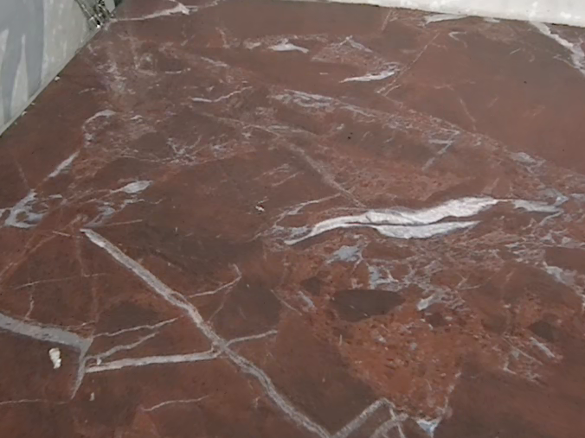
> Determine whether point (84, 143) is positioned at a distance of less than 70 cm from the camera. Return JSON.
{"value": true}
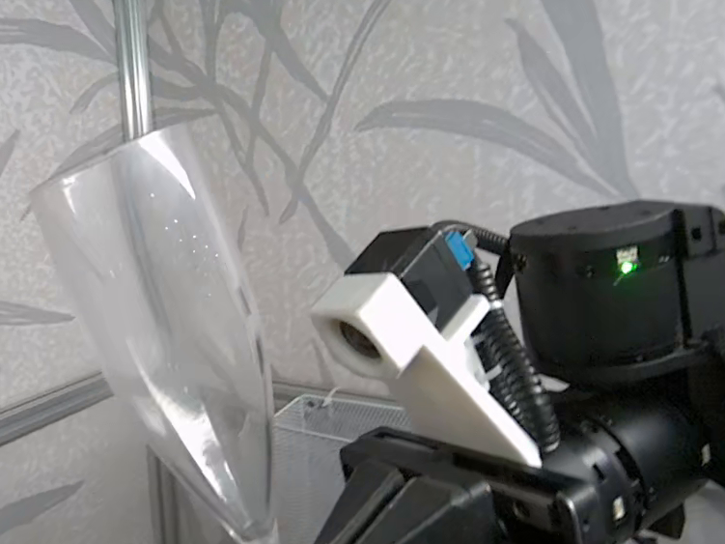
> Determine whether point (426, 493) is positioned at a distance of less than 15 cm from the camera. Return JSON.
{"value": false}
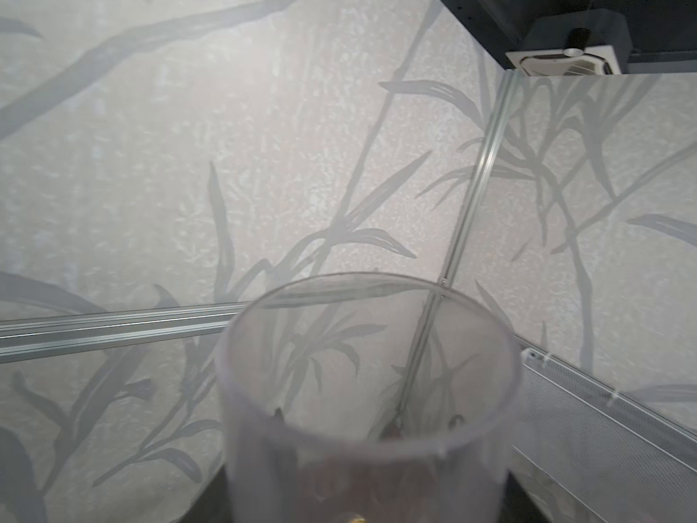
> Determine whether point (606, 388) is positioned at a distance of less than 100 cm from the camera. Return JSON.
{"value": true}
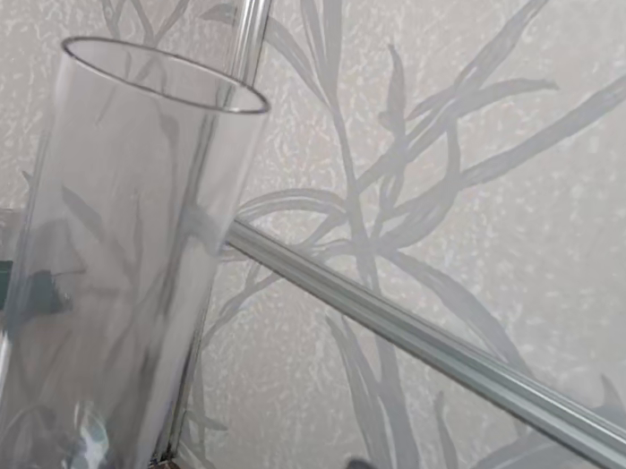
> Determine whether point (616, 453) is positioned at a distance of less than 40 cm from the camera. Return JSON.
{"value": false}
